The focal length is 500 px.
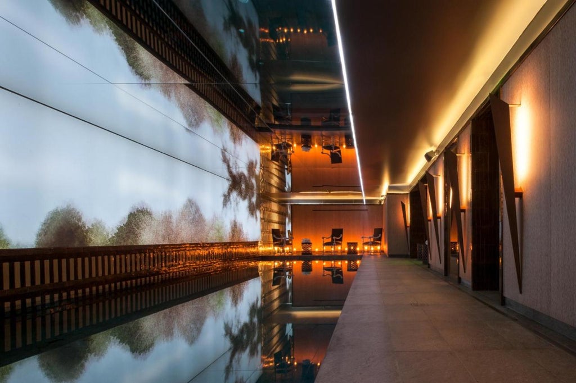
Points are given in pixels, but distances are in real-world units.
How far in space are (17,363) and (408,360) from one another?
8.20 feet

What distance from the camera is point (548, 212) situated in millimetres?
3971

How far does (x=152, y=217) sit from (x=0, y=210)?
4041mm

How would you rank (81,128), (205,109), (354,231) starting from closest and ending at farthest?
(81,128)
(205,109)
(354,231)

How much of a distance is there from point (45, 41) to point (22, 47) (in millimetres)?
488

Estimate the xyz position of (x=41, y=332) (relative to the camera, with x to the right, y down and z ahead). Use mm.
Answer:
(-2220, 1271, 4473)

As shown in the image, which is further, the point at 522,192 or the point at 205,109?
the point at 205,109

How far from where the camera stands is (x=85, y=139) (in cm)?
721

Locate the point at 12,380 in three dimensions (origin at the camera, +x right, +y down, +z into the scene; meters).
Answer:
(-1.54, 1.06, 2.77)

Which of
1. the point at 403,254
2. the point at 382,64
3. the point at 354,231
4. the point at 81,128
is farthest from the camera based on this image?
the point at 354,231

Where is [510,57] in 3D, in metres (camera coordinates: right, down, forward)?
(2.28, -1.38, 5.09)

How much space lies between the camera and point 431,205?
10.3 meters

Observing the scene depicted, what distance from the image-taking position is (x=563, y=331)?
3.64 m

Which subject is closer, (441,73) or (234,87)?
(441,73)

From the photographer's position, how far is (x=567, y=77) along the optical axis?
3574 mm

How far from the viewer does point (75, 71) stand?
698 centimetres

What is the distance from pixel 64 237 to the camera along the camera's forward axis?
22.2ft

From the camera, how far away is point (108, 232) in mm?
7902

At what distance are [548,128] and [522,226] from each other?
1.10 m

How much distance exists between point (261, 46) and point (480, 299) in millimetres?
5282

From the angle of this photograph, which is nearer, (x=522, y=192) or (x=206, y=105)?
(x=522, y=192)

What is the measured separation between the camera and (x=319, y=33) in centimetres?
555

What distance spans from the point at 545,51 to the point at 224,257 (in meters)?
11.5
